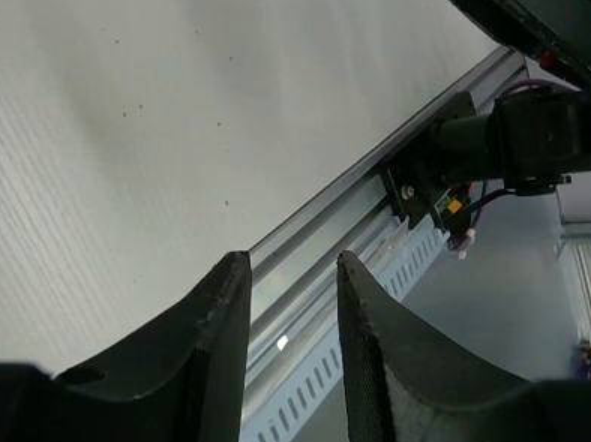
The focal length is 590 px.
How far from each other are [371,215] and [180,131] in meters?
0.206

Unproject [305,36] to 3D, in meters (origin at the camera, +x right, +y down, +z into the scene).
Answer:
(0.007, -0.140, 0.438)

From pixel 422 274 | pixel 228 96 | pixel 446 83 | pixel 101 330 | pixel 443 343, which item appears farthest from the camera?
pixel 446 83

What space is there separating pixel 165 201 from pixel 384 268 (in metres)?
0.231

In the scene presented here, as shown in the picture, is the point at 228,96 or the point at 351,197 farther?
the point at 351,197

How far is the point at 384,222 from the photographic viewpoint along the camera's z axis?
1.669 ft

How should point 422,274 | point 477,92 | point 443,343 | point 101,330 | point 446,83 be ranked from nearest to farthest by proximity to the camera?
point 443,343, point 101,330, point 422,274, point 446,83, point 477,92

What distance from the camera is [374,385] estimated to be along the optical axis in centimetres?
7.5

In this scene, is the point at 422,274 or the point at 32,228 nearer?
the point at 32,228

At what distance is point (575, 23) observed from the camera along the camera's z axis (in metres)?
0.224

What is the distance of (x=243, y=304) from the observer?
126 mm

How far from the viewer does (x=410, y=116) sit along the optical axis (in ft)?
1.827

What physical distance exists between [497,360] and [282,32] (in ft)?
1.502

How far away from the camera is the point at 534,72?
802 mm

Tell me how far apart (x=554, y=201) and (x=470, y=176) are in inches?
14.71

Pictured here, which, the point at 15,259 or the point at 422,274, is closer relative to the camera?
the point at 15,259

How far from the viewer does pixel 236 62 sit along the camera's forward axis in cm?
38.2

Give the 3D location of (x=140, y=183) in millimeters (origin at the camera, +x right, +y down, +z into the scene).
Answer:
(-86, -21, 323)

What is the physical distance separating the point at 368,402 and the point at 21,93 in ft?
0.831

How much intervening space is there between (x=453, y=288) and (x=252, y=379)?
28.9 cm

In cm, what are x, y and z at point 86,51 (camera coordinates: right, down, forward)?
(-10.9, -8.8, 29.9)

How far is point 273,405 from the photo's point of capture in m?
0.396

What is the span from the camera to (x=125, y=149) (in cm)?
31.6
